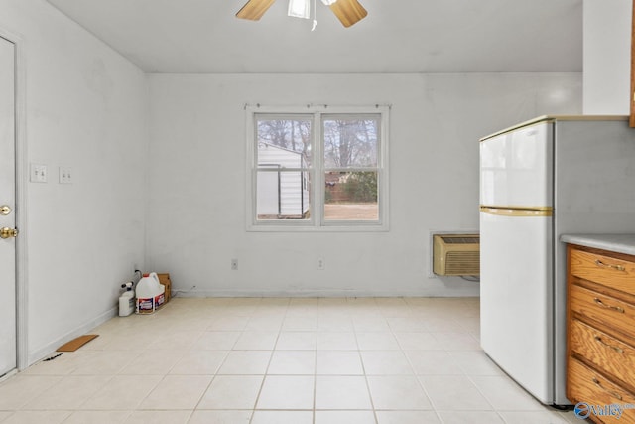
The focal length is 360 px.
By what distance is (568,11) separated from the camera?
2652 millimetres

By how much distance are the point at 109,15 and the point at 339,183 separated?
257 centimetres

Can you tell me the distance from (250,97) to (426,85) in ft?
6.38

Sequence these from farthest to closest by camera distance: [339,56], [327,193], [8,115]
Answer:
1. [327,193]
2. [339,56]
3. [8,115]

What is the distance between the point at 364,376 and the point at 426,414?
0.47 m

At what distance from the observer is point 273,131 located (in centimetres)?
407

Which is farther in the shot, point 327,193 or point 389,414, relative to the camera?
point 327,193

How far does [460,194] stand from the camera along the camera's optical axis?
157 inches

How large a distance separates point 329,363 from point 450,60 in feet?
10.0

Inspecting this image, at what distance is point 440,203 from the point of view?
3.99 metres

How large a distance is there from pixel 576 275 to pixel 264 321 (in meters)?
2.39

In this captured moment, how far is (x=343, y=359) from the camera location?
246 cm

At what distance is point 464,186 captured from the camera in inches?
157

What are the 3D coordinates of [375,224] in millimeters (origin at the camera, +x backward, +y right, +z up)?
(-4027, 651, -145)

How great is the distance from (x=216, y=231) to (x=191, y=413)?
235 cm

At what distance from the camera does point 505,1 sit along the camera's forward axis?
2.54 m

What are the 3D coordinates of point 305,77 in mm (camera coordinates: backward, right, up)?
(-3967, -137, 1481)

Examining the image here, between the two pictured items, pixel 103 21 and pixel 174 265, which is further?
pixel 174 265

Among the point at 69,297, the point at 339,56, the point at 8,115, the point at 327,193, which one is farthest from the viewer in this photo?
the point at 327,193

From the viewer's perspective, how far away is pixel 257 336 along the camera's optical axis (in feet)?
9.50

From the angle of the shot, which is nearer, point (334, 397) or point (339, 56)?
point (334, 397)

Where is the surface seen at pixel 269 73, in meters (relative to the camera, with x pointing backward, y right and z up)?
(-3.96, -0.53, 1.52)

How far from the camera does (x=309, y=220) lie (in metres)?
4.06
